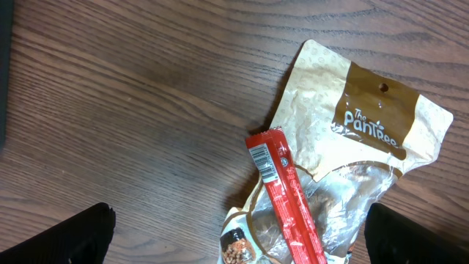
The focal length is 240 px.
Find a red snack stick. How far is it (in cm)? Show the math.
Pixel: (267, 145)
Opposite edges: (273, 206), (303, 194)
Apparent size = √((303 - 273)² + (206 - 194)²) = 32 px
Real size ≈ 2.7 cm
Distance = focal length · real size / apparent size = 240 · 2.7 / 32 = 20.2 cm
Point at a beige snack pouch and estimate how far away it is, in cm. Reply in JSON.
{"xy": [365, 128], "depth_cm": 19.3}
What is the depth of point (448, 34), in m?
0.194
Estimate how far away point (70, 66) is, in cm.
20.3
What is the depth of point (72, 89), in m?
0.209
